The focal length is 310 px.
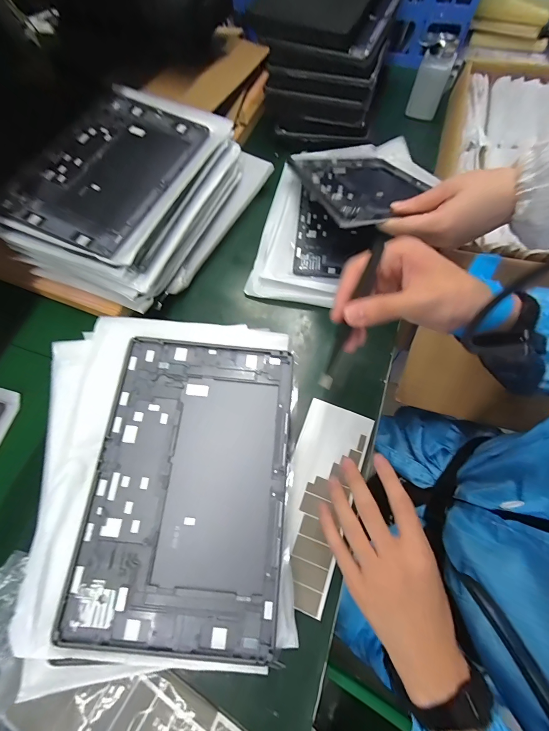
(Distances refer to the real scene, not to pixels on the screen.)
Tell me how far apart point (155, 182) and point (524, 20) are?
0.80 metres

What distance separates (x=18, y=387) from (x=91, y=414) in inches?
8.38

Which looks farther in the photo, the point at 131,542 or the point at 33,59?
the point at 33,59

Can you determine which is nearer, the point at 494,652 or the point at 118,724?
the point at 118,724

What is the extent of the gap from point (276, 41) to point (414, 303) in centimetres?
49.6

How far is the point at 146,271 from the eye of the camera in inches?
14.82

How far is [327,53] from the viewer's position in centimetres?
45.2

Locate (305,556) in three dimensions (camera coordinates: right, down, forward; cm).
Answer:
(3.3, 20.7, 33.4)

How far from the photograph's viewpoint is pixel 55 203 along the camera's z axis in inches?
14.77

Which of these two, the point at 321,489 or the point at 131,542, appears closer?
the point at 131,542

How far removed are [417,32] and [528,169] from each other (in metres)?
0.60

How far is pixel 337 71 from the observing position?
46.4 cm

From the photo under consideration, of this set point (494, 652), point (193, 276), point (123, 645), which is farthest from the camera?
point (193, 276)

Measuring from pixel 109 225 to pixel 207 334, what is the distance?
7.68 inches

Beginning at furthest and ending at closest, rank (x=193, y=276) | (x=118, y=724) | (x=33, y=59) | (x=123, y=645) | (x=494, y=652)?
(x=33, y=59), (x=193, y=276), (x=494, y=652), (x=118, y=724), (x=123, y=645)

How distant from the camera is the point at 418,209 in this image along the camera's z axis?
0.35 metres

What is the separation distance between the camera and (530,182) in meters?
0.29

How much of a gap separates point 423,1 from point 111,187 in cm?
68.3

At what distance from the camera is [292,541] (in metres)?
0.34

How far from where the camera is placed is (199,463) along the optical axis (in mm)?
285

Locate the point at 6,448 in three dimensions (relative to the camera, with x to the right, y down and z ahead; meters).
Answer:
(-0.336, 0.104, 0.377)

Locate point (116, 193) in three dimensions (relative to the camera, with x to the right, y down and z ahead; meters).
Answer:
(-0.204, -0.220, 0.397)

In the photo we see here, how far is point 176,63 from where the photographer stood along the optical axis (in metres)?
0.59
